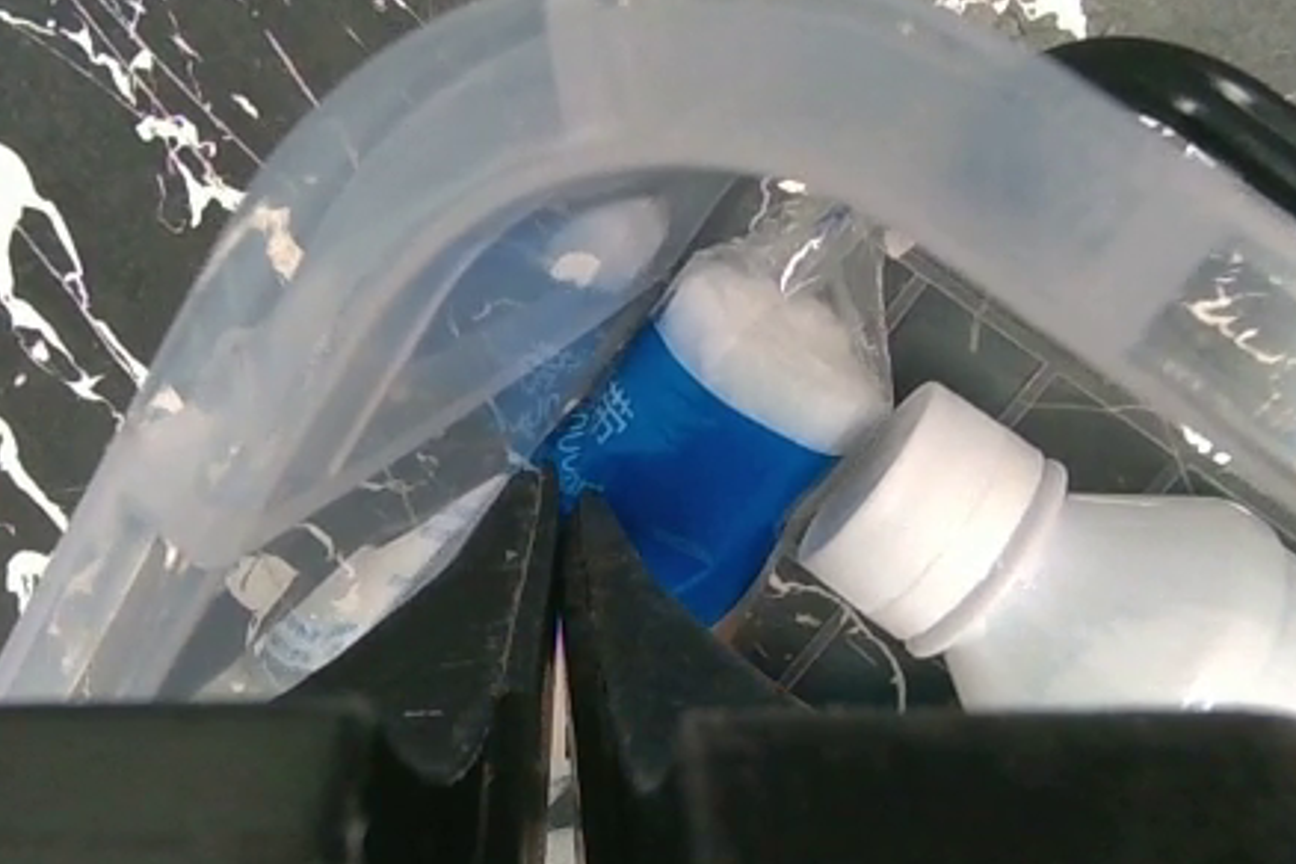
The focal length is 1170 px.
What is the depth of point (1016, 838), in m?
0.03
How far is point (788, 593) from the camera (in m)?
0.18
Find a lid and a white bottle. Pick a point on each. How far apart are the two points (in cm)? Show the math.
Lid: pixel (912, 525), depth ~ 13.5 cm
White bottle: pixel (1057, 599), depth ~ 13.0 cm
Gap in the image plane ~ 1.7 cm
Depth gap = 13.5 - 13.0 = 0.5 cm
Total distance = sqrt(gap in the image plane**2 + depth gap**2) = sqrt(1.7**2 + 0.5**2) = 1.8 cm
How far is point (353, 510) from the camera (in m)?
0.19
